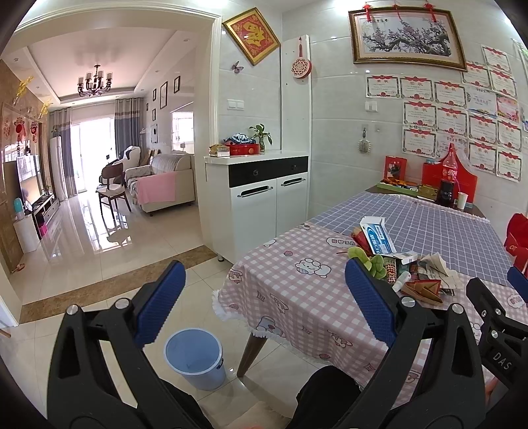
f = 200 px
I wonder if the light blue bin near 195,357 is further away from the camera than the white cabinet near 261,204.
No
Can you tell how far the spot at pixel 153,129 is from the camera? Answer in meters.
4.14 metres
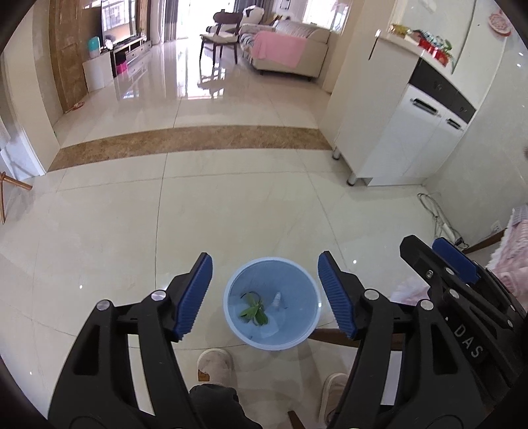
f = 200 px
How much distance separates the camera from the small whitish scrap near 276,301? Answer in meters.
0.63 metres
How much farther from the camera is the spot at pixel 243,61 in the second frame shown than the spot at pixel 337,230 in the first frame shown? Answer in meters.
1.75 metres
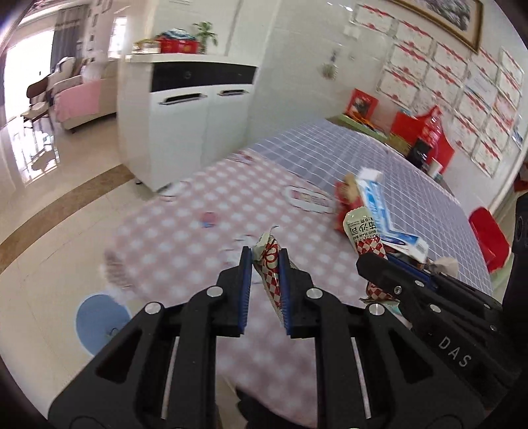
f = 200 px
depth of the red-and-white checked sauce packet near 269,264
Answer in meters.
0.11 metres
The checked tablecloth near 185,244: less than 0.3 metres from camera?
Yes
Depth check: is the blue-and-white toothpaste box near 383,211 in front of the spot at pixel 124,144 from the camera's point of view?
Yes
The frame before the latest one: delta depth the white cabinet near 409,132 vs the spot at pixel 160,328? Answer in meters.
0.77 metres
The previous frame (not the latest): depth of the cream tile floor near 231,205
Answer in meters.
0.89 metres
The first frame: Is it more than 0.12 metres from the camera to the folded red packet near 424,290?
Yes
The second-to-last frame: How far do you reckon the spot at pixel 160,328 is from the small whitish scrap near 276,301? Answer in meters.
0.65 metres
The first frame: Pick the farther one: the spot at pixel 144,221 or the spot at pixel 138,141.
The spot at pixel 138,141
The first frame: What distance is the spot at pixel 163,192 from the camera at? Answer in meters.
2.61 metres
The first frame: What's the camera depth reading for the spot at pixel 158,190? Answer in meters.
2.54 metres
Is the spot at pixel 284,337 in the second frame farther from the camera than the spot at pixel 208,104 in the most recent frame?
No
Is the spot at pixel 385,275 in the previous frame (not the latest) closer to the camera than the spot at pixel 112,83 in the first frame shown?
Yes
